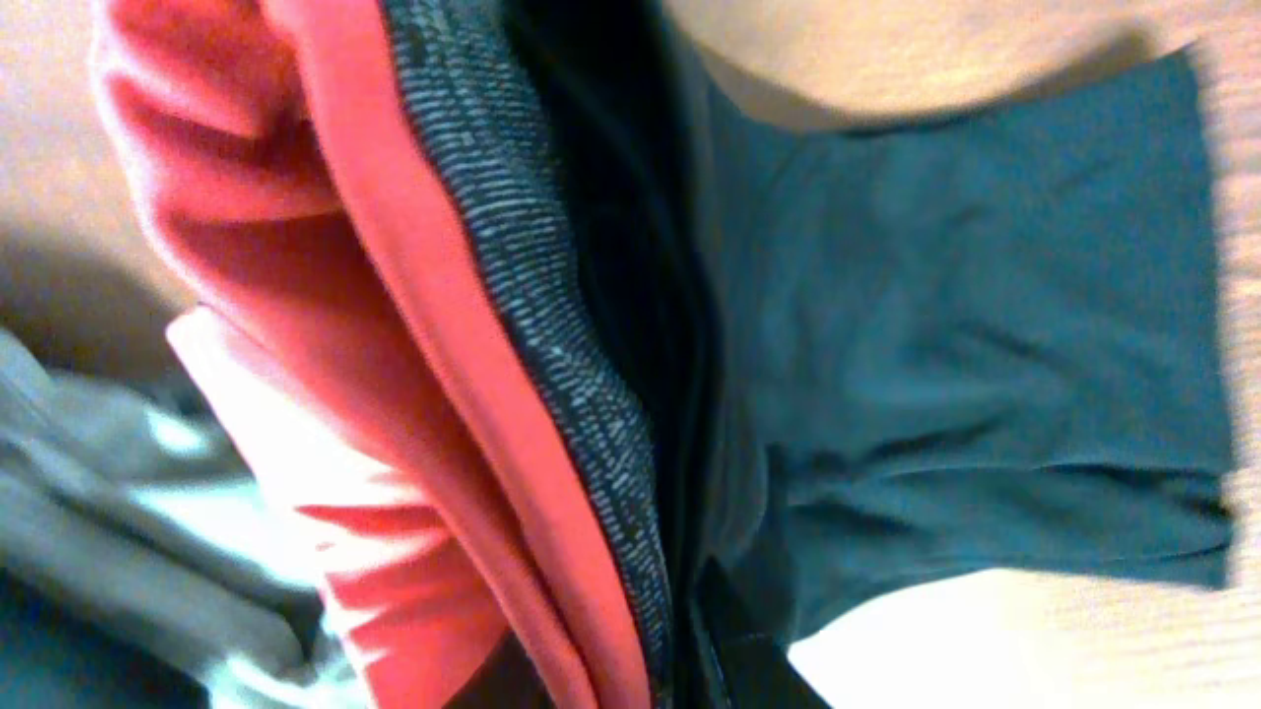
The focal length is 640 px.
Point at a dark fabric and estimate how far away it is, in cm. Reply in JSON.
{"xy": [966, 258], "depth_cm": 26.1}
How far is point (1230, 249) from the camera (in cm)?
26.6
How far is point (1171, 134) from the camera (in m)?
0.262
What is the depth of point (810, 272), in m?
0.262
